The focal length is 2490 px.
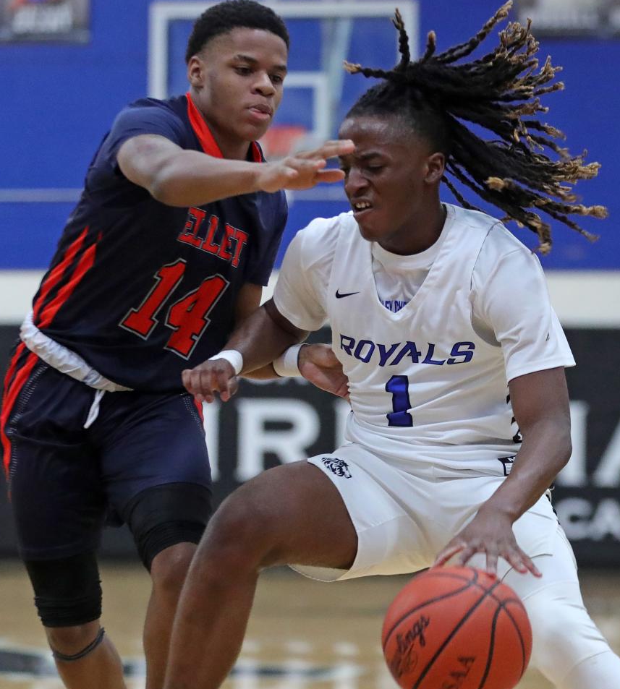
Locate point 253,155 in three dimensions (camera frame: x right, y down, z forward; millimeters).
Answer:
(-191, -640, 8422)

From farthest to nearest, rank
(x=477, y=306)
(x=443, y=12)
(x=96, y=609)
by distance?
(x=443, y=12) → (x=96, y=609) → (x=477, y=306)

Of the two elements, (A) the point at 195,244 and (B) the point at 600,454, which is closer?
(A) the point at 195,244

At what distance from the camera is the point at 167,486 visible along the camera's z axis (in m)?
7.68

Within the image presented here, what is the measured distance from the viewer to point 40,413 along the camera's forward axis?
321 inches

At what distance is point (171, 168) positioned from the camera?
22.0 feet

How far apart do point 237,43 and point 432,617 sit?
2.49 meters

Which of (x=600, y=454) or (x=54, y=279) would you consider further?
(x=600, y=454)

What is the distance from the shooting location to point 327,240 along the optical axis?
25.5 feet

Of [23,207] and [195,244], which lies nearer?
[195,244]

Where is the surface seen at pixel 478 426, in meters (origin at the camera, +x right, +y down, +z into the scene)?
(0.49, 0.24, 7.23)

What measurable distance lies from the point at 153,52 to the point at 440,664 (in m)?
17.8

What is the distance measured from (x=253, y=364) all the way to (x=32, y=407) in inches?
30.7

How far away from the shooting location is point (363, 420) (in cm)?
760

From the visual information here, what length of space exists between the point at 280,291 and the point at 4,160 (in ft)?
52.9

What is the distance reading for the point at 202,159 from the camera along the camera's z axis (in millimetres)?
6622

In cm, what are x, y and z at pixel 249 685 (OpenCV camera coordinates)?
(-27, 151, 1098)

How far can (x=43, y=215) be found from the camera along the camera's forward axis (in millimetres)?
23597

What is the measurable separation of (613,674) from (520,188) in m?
1.85

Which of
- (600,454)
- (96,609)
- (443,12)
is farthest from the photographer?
(443,12)

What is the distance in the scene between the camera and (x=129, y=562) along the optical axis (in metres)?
18.3

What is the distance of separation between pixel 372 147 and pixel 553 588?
4.60 ft

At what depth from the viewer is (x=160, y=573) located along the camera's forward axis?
7.40 m
